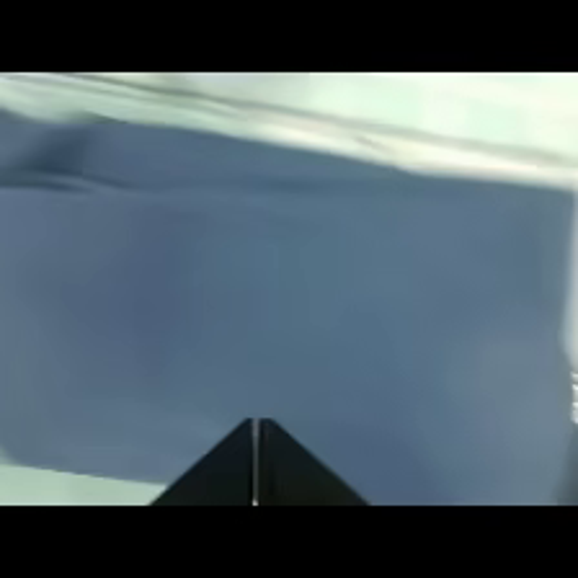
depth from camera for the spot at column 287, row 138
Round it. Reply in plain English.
Estimated at 32 centimeters.
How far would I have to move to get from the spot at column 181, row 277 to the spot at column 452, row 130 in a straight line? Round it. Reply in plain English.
They're about 17 centimeters apart.
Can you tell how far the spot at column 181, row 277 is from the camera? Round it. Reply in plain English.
35 centimeters or so.
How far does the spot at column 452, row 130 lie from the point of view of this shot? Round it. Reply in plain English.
Around 31 centimeters.
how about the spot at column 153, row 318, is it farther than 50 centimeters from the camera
No.
